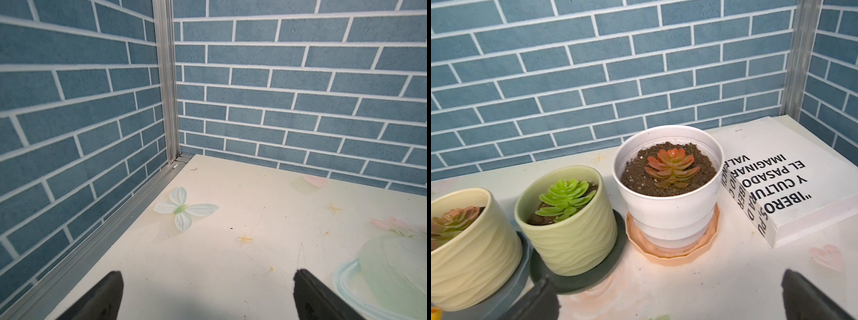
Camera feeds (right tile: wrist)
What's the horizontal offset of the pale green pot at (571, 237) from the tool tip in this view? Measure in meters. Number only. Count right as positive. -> -0.107
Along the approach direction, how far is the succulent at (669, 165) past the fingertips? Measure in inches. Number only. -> 7.3
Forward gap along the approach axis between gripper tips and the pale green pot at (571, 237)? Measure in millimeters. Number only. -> 131
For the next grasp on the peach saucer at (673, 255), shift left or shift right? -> right
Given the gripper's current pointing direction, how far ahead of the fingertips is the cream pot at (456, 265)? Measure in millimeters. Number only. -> 107
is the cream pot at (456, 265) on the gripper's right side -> nope
